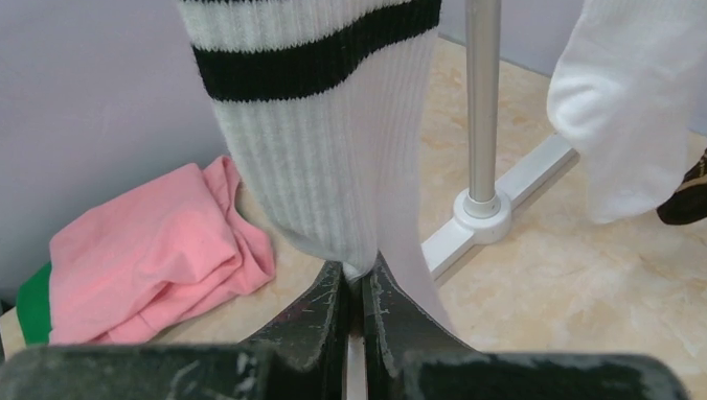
The point at 351,240 or the point at 78,339: which one is farther away from the camera? Use a full sentence.
=> Of the point at 351,240 and the point at 78,339, the more remote from the camera is the point at 78,339.
Could you check which is nearer to the camera, the point at 694,336 or the point at 655,107? Use a full sentence.
=> Comparing the point at 694,336 and the point at 655,107, the smaller distance from the camera belongs to the point at 655,107.
Do you think the point at 521,283 or the point at 321,297 is closer to the camera? Use a full sentence.
=> Between the point at 521,283 and the point at 321,297, the one more in the foreground is the point at 321,297.
How far are the point at 351,240 and the point at 694,336 from each other, in cm? Use a full sentence.
=> Taking depth into account, the point at 351,240 and the point at 694,336 are 36.8 cm apart.
I need the actual distance from the point at 78,339 to the point at 321,297, not the on-screen one. In cm, please. Use a full sentence.
=> Between the point at 78,339 and the point at 321,297, the distance is 43.0 cm.
40 cm — is the point at 96,42 closer than that to the camera?
=> No.
